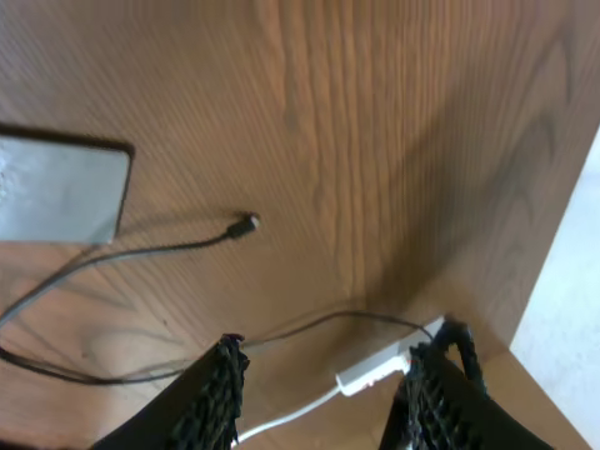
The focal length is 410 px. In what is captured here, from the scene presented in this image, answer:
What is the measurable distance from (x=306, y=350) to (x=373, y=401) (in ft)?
1.20

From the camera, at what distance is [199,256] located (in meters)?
0.35

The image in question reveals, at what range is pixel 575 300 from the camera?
2.139 ft

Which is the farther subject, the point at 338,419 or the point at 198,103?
the point at 338,419

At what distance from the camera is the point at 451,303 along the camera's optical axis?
2.105 feet

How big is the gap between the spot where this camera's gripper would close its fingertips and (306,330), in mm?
433

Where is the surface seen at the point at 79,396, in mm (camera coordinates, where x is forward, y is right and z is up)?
(429, -226, -177)

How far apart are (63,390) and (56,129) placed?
29.4 cm

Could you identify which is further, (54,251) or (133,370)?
(133,370)

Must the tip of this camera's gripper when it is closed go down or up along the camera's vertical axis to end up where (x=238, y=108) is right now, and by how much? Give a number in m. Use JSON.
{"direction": "up", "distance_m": 0.110}

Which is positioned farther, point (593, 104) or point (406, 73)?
point (593, 104)

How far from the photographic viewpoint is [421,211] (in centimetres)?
43.0

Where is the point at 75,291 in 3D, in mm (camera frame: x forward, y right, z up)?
(327, -175, -52)

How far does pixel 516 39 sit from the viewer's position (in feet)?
1.03

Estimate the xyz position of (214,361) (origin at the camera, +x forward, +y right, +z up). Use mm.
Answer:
(86, -18, -29)

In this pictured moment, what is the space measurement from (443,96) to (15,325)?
385 millimetres

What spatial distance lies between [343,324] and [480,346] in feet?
1.67

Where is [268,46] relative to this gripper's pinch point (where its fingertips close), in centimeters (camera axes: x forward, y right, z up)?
(15.2, -2.4, 14.2)

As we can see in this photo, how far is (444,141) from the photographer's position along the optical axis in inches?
14.42

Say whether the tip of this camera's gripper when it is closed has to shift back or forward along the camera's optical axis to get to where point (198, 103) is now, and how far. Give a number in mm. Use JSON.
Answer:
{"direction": "forward", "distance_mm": 161}

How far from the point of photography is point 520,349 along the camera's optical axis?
947 mm

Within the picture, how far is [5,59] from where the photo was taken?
20.6 centimetres

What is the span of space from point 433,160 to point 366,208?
0.08 meters

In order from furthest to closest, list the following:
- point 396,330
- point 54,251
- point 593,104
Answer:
point 396,330
point 593,104
point 54,251

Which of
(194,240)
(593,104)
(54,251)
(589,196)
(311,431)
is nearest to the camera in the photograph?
(54,251)

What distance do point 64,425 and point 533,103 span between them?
0.59 meters

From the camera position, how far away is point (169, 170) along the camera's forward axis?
282mm
